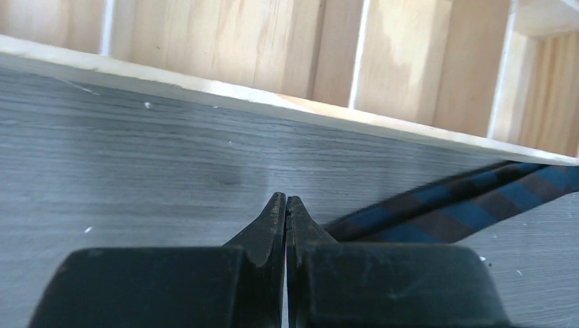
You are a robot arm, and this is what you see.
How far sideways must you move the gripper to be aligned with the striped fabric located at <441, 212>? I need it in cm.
Right: 12.5 centimeters.
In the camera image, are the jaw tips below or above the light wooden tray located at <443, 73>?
Below.
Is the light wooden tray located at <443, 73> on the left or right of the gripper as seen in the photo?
Right.
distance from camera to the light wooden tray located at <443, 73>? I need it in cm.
22.7 centimeters.
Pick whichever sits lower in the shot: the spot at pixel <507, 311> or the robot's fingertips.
The spot at pixel <507, 311>.
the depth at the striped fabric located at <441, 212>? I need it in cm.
23.7 centimeters.
